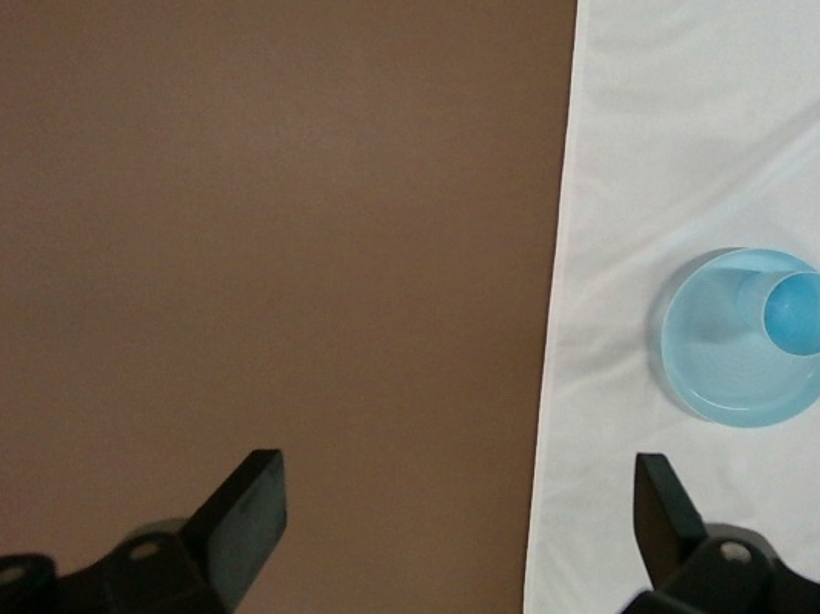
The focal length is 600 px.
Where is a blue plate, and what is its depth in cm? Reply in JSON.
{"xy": [731, 376], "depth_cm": 60.7}
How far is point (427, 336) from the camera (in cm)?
61.2
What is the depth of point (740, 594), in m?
0.093
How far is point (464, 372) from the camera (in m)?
0.616
